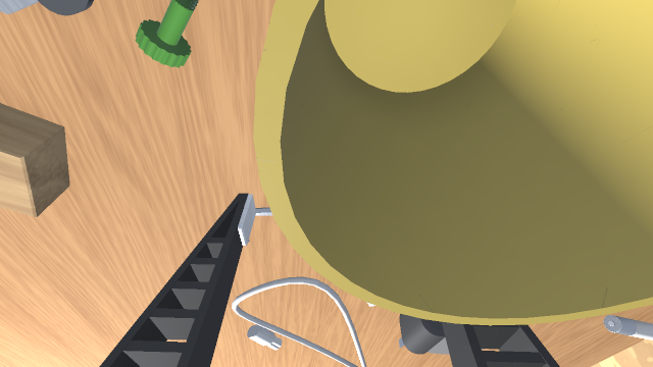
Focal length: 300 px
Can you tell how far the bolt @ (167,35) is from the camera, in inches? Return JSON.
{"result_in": 4.5}

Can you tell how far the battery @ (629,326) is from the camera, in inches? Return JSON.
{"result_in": 10.1}

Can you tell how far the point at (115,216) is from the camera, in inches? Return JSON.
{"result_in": 8.2}

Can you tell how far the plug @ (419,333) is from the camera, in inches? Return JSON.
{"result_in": 9.2}

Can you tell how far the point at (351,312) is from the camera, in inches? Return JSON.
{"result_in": 11.2}

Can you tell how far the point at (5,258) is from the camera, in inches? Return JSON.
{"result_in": 9.8}

